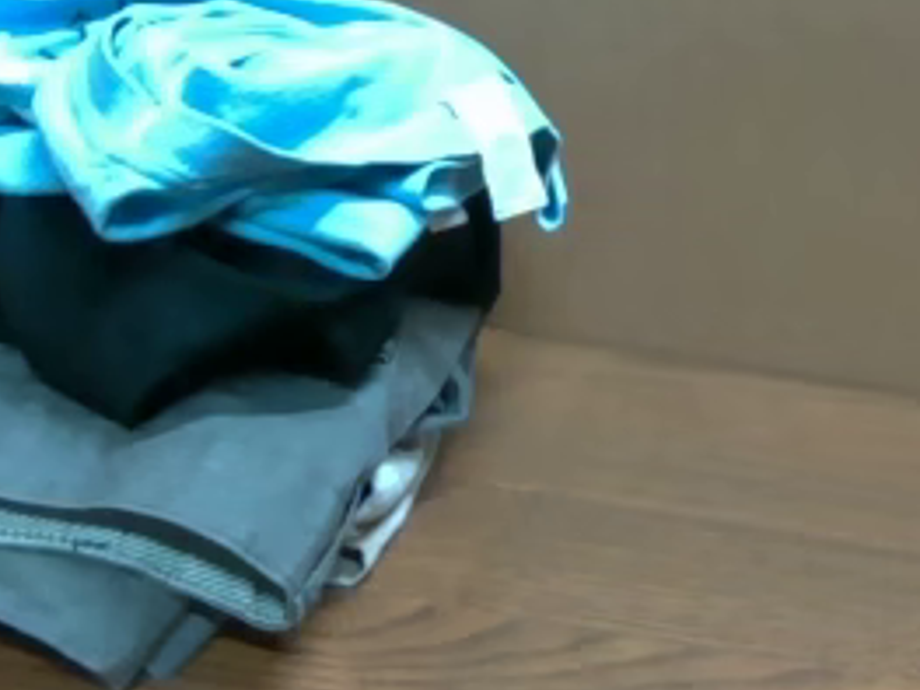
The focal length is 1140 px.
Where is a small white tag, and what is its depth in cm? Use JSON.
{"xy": [484, 106], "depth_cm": 38.3}
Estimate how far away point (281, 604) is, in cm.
33.0
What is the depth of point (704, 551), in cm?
46.2
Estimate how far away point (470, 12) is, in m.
0.539
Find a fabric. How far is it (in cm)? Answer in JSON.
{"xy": [134, 320], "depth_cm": 32.3}
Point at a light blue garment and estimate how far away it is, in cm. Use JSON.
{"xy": [257, 106], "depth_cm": 32.9}
